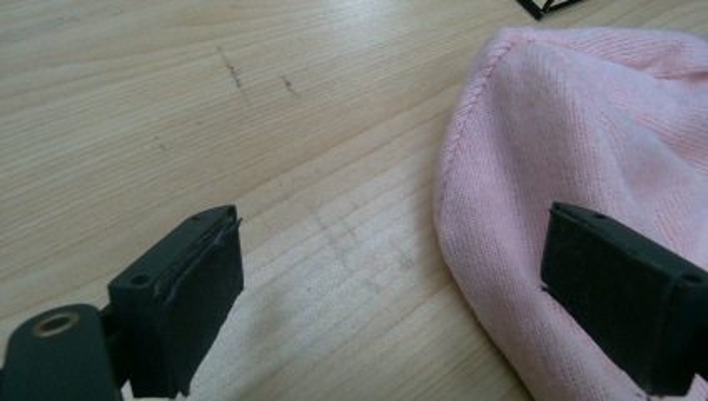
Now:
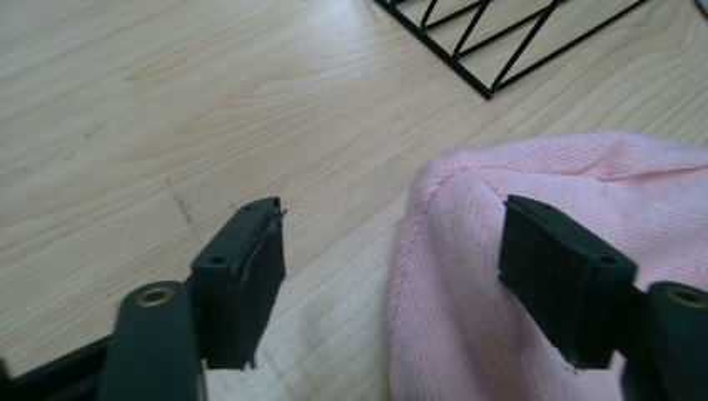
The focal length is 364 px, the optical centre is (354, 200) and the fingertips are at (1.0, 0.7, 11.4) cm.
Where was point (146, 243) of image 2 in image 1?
[194, 98]
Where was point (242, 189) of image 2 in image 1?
[294, 64]
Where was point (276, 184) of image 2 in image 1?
[327, 64]
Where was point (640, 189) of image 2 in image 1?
[694, 87]
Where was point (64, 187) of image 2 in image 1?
[113, 40]
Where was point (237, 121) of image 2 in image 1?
[291, 4]
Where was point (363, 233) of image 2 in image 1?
[411, 115]
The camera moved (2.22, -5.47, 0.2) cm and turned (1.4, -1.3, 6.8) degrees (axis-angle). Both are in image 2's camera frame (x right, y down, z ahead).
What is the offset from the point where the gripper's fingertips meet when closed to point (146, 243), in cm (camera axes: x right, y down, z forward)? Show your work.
Match in image 1: (194, 98)
Lens distortion: small
Corrected for the turn = (194, 98) rotated by (-1.4, 1.3, -6.8) degrees = (194, 127)
Disparity in y = 127 - 243 = -116 px
Pixels from centre = 127 - 200 = -73 px
Depth = (focal length × move down - pixels from centre × move ahead) / disparity = (364 × (-5.47) - (-73) × 0.2) / (-116) = (-1991.08 - (-14.6)) / (-116) = -1976.48 / (-116) = 17.0 cm
Right of the camera = (x - centre x) × depth / focal length = (146 - 354) × 17.0 / 364 = -9.7 cm
Down from the camera = (y - centre y) × depth / focal length = (243 - 200) × 17.0 / 364 = 2.0 cm
Offset = (right, down, depth) - fingertips = (-9.7, 2.0, 17.0) - (1.0, 0.7, 11.4) = (-10.7, 1.3, 5.6) cm
Between the fingers? no
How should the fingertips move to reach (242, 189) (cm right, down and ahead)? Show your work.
Match in image 1: (294, 64)
Lens distortion: small
Corrected for the turn = (294, 64) rotated by (-1.4, 1.3, -6.8) degrees = (288, 82)
Disparity in y = 82 - 189 = -107 px
Pixels from centre = 82 - 200 = -118 px
Depth = (focal length × move down - pixels from centre × move ahead) / disparity = (364 × (-5.47) - (-118) × 0.2) / (-107) = (-1991.08 - (-23.6)) / (-107) = -1967.48 / (-107) = 18.4 cm
Right of the camera = (x - centre x) × depth / focal length = (242 - 354) × 18.4 / 364 = -5.7 cm
Down from the camera = (y - centre y) × depth / focal length = (189 - 200) × 18.4 / 364 = -0.6 cm
Offset = (right, down, depth) - fingertips = (-5.7, -0.6, 18.4) - (1.0, 0.7, 11.4) = (-6.7, -1.3, 7.0) cm
Between the fingers? no
